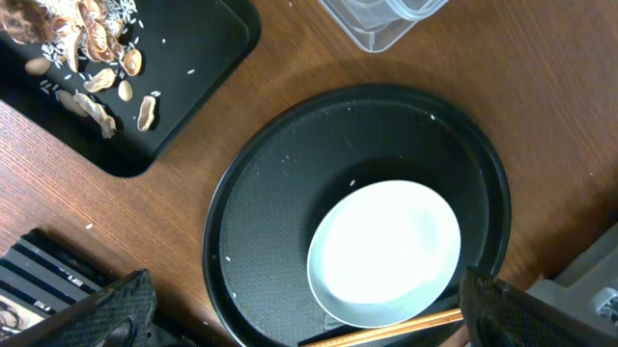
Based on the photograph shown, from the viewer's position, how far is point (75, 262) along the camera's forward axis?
310mm

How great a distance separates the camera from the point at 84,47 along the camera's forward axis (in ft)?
0.888

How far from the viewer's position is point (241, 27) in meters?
0.294

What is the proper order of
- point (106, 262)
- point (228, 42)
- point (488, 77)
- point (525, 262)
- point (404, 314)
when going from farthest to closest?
1. point (525, 262)
2. point (404, 314)
3. point (488, 77)
4. point (106, 262)
5. point (228, 42)

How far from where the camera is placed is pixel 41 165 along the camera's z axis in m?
0.291

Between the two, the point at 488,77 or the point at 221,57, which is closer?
the point at 221,57

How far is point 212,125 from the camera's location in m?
0.312

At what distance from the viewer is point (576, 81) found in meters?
0.380

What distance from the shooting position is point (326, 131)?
0.331 metres

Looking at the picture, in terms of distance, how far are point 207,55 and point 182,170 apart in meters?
0.115

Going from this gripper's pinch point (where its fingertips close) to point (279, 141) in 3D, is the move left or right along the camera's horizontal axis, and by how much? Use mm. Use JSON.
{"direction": "left", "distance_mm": 31}

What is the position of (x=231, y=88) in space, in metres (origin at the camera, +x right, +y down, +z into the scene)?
(-0.077, -0.085, 0.307)

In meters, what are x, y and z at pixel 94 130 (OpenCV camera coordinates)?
(-0.203, -0.041, 0.292)

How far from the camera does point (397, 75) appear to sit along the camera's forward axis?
1.101 feet

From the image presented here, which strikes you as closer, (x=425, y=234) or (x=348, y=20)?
(x=348, y=20)

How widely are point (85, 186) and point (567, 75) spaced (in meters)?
0.552

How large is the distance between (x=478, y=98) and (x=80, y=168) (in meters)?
0.427

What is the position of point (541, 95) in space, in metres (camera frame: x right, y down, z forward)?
(0.279, -0.095, 0.375)

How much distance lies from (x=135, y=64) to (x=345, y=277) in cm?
31.5

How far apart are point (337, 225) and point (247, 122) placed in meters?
0.150

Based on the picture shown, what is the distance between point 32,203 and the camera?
29.8 cm

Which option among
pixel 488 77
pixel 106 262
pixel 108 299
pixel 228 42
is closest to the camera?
pixel 108 299

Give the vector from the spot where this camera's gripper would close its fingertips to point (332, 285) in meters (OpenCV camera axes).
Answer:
(0.028, 0.100, 0.282)

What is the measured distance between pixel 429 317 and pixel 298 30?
1.267ft

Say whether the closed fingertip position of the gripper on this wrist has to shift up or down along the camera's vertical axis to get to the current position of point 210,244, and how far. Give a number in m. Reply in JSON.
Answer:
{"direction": "down", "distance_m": 0.039}

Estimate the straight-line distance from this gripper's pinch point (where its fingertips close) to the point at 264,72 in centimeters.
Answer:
25.7

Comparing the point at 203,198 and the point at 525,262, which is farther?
the point at 525,262
